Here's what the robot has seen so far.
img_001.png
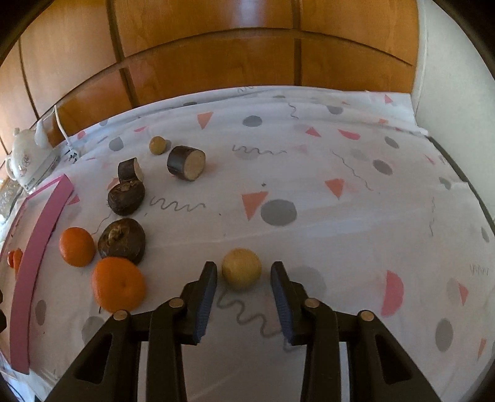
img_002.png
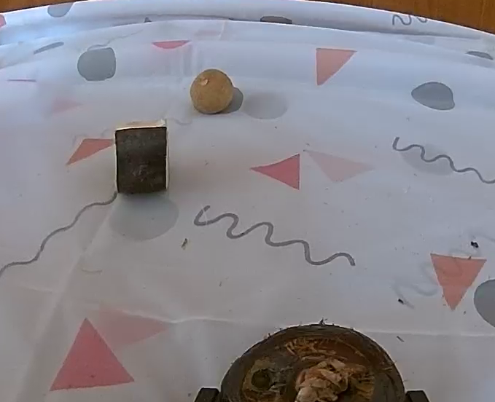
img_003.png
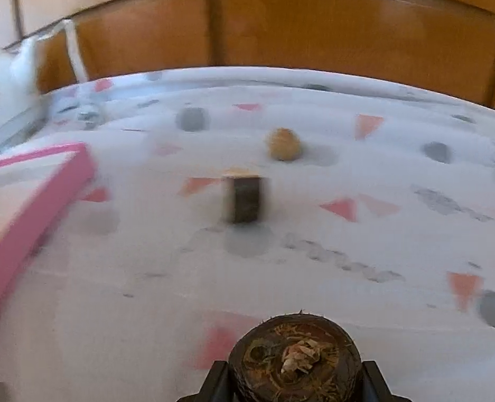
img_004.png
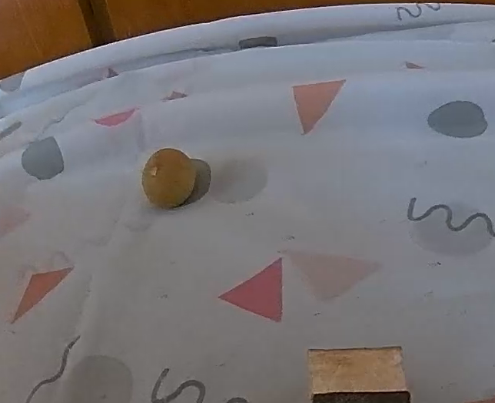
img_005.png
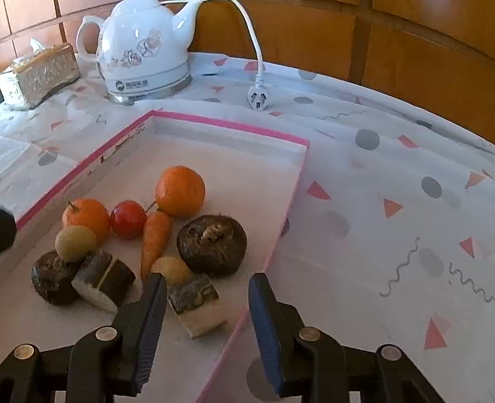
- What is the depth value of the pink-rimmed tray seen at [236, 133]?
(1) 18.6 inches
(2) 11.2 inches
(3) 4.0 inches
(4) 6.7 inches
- 2
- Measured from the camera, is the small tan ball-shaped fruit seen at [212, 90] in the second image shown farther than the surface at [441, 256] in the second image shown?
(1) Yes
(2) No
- 1
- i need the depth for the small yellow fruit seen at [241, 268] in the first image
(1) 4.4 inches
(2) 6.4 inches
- 1
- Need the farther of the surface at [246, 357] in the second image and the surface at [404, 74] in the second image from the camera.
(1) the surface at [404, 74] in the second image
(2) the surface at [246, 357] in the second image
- 1
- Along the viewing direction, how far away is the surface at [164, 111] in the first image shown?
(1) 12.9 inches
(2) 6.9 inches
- 1
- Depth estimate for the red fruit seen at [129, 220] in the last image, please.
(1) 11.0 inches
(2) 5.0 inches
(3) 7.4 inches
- 3
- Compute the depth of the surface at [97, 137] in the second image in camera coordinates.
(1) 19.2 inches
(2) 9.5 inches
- 2
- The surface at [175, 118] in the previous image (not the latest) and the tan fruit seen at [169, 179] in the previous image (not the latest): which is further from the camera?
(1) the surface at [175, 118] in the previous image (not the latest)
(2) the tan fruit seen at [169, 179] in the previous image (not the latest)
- 1
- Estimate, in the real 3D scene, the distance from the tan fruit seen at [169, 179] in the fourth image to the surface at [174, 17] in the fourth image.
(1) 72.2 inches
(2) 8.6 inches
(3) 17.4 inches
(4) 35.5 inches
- 2
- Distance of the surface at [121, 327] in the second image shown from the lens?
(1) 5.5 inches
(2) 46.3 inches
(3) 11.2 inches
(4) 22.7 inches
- 1
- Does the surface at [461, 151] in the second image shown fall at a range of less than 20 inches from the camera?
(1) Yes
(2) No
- 1
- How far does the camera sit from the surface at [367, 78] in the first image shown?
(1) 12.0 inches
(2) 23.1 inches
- 1
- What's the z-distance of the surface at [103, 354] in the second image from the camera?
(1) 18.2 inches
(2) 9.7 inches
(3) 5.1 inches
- 3
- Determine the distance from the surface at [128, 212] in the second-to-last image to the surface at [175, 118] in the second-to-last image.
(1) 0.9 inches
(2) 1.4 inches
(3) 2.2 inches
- 3
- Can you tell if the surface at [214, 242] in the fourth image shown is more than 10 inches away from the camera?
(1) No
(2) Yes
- 1
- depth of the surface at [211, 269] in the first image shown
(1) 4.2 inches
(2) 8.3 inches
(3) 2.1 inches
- 1
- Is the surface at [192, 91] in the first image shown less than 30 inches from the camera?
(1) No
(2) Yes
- 2
